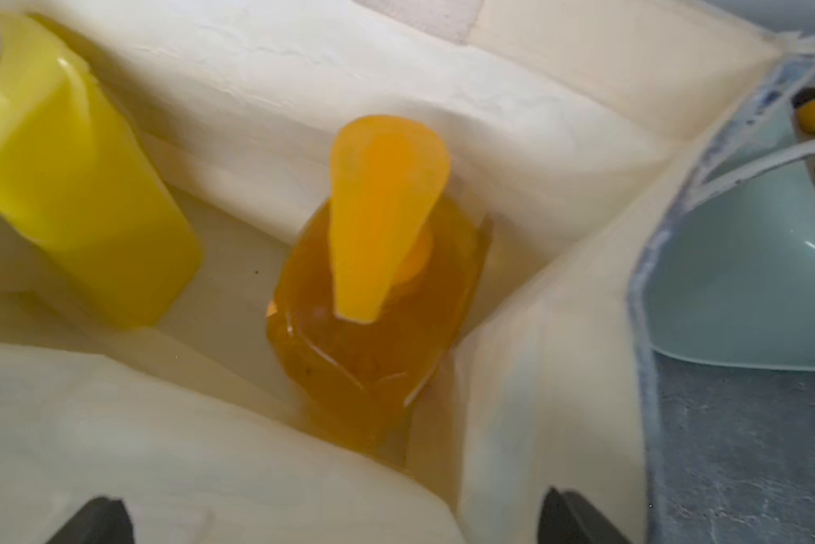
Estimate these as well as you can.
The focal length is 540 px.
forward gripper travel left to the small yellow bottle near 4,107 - 13.9 cm
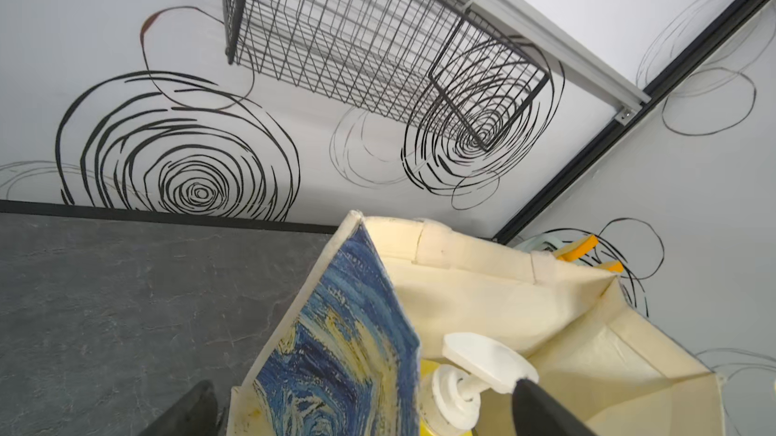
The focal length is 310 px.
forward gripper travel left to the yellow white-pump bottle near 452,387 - 6.0 cm
